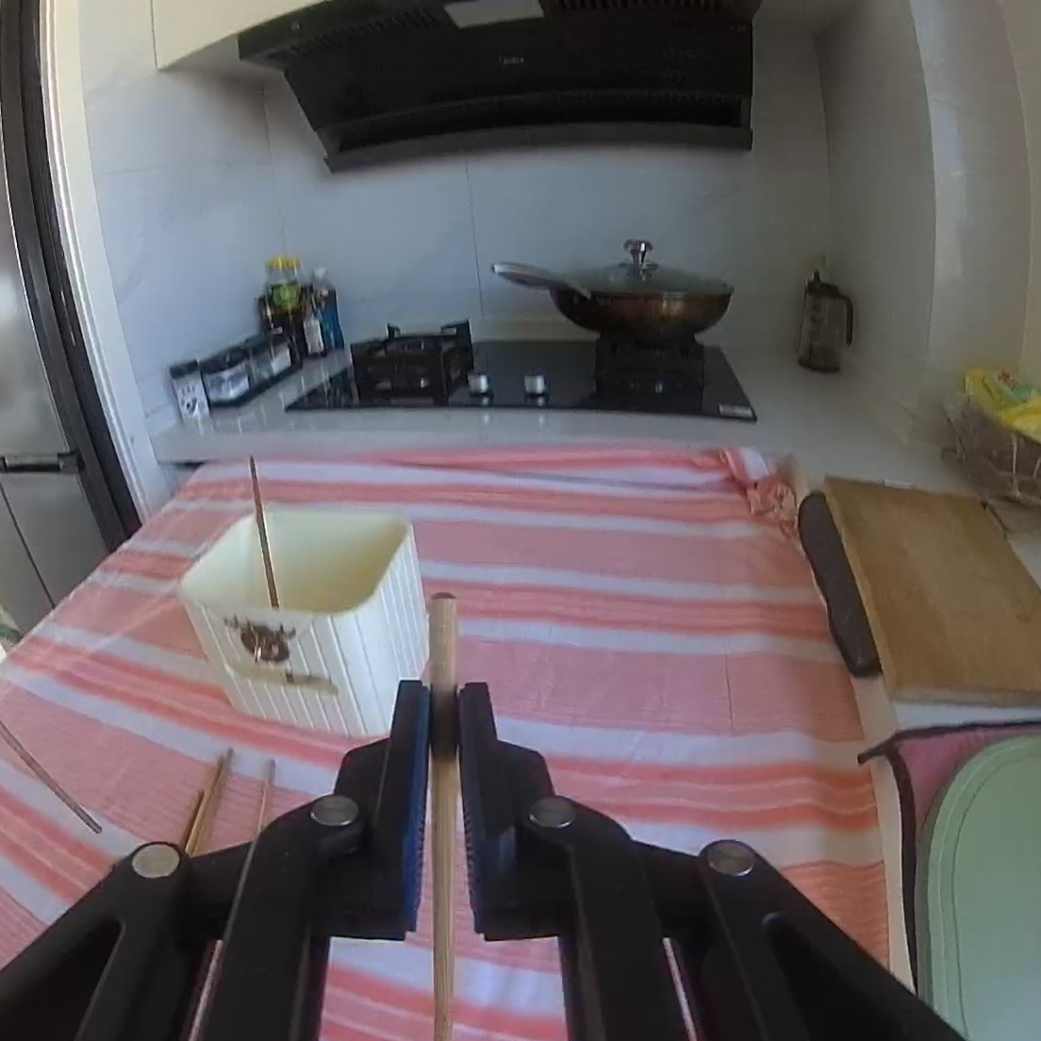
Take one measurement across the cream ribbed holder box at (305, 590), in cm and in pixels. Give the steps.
Physical size ≈ 17.8 cm
Opposite edges: (294, 723), (312, 508)
Apparent size = sqrt((312 - 294)^2 + (723 - 508)^2) = 216 px
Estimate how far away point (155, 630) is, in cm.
55.9
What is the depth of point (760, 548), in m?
0.557
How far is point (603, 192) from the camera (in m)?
1.011
